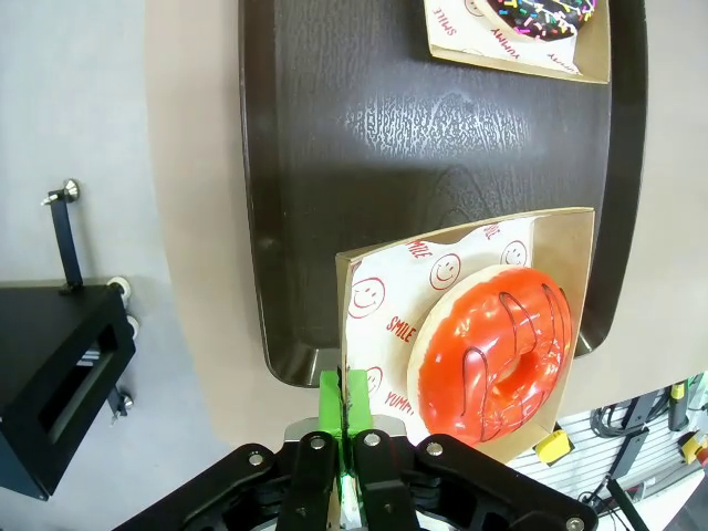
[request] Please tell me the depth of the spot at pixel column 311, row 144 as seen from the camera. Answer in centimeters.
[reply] The camera is 24.5 cm from the spot at pixel column 311, row 144.
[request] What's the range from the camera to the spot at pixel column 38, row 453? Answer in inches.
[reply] Roughly 23.5 in.
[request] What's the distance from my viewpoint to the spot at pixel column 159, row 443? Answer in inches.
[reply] Somewhere near 54.7 in.
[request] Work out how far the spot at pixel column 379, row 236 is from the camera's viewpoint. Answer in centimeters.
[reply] It's 27.3 cm away.
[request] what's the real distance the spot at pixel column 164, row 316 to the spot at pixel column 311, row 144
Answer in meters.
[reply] About 1.125 m apart.
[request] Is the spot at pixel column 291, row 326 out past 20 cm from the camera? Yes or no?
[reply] Yes
